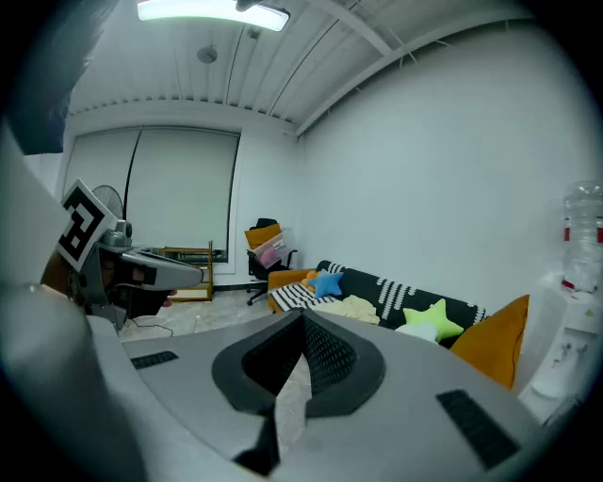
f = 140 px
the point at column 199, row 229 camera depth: 177.3 cm
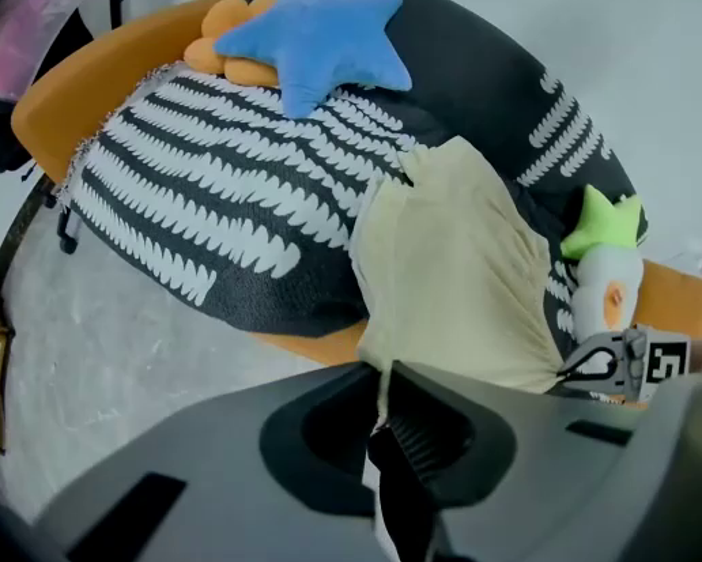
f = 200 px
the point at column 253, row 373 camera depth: 51.7 cm
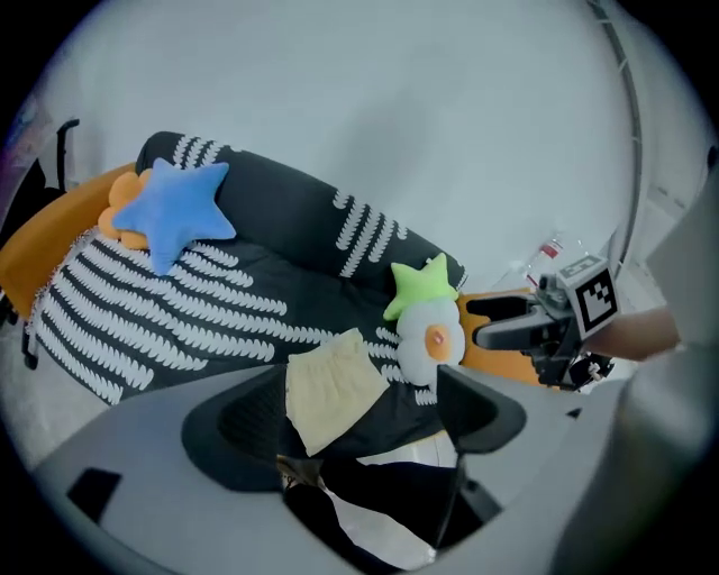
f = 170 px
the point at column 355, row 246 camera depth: 60.7 cm
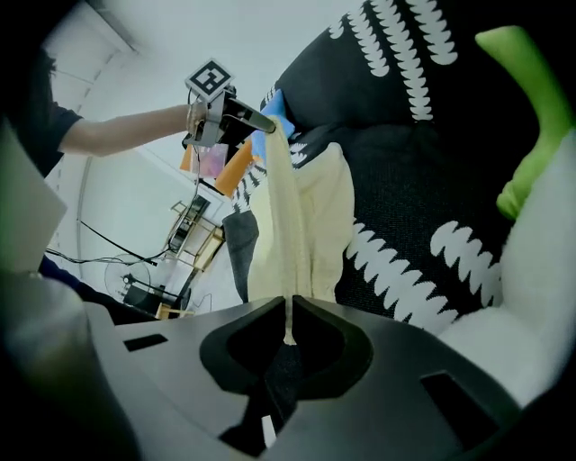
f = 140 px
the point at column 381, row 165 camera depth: 19.9 cm
